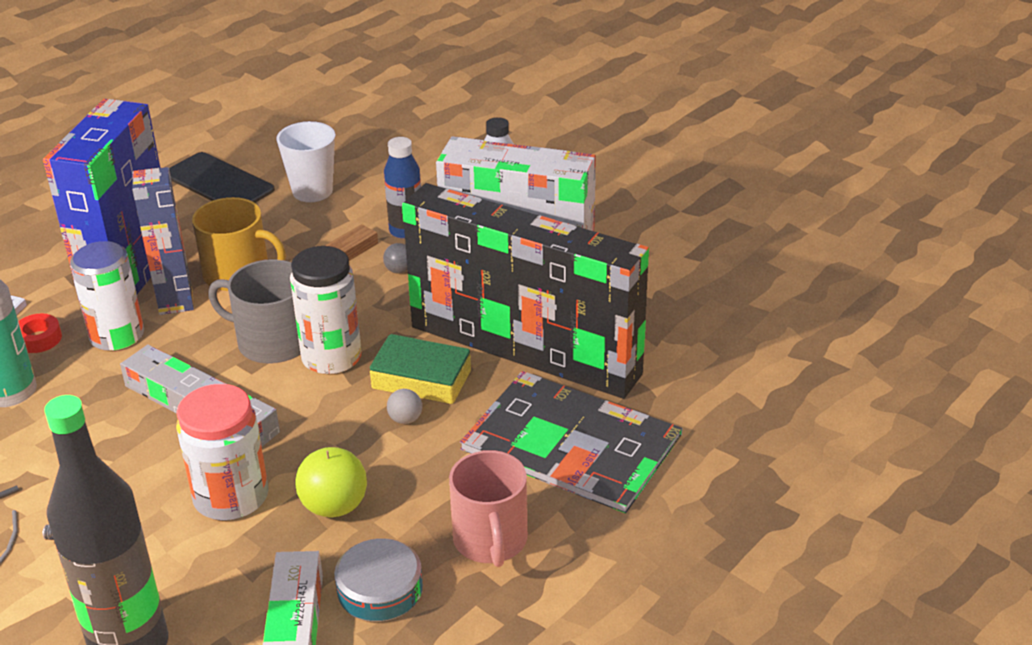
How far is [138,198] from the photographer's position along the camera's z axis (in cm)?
168.8

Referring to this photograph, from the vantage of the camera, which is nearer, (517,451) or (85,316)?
(517,451)

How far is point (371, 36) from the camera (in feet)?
7.846

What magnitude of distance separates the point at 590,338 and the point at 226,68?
979mm

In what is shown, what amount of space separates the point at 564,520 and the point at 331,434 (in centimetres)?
29.4

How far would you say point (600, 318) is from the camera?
1598 millimetres

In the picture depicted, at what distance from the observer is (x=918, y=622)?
138.5cm

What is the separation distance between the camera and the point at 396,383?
65.15 inches

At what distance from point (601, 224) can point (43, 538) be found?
835 millimetres

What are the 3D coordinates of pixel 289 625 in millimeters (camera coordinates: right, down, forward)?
(-213, 285, 1345)

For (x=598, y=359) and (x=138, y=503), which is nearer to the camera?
(x=138, y=503)

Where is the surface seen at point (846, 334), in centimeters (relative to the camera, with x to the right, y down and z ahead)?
(40.1, 1.5, 173.8)

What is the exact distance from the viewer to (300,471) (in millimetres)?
1487

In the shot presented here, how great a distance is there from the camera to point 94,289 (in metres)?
1.675

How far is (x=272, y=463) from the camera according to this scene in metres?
1.576

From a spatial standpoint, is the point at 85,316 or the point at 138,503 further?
the point at 85,316

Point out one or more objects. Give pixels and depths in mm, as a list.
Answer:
- jar (222,451): 1444 mm
- book (575,440): 1580 mm

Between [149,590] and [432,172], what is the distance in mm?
888
